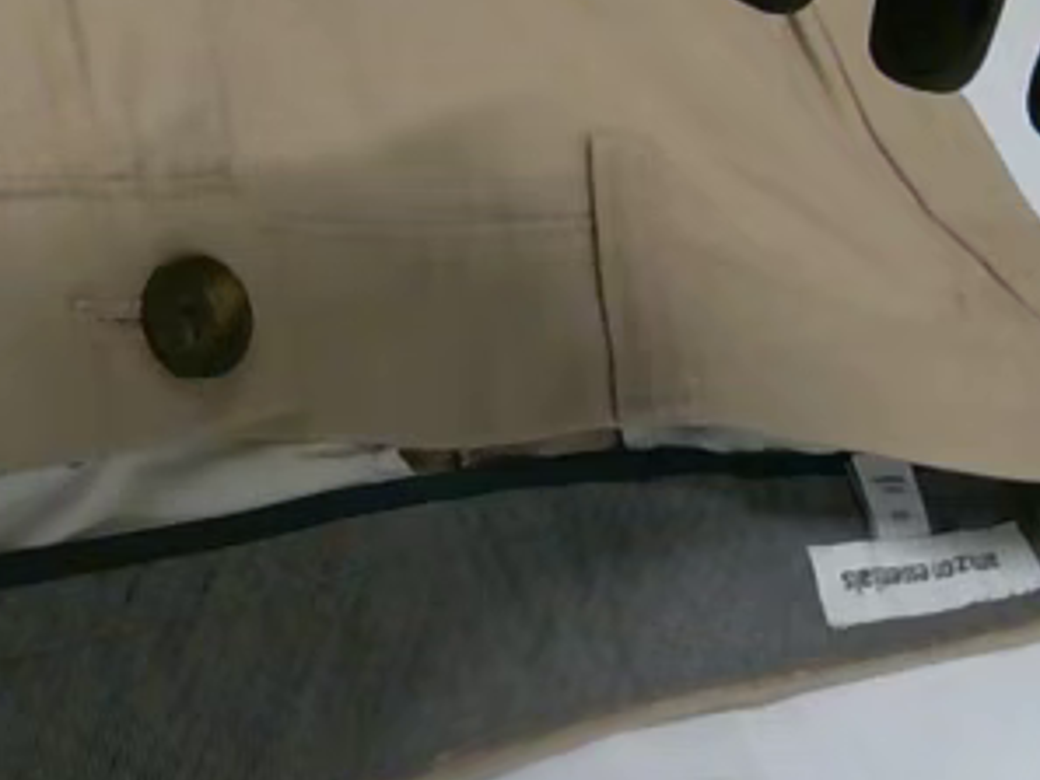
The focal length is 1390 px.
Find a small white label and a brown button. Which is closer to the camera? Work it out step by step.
Small white label: pixel (926, 575), depth ≈ 29.4 cm
Brown button: pixel (194, 313), depth ≈ 21.8 cm
Depths: 21.8 < 29.4
Closer to the camera: brown button
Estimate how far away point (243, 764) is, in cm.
19.0
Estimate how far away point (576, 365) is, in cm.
26.5
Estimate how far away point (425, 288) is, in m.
0.250
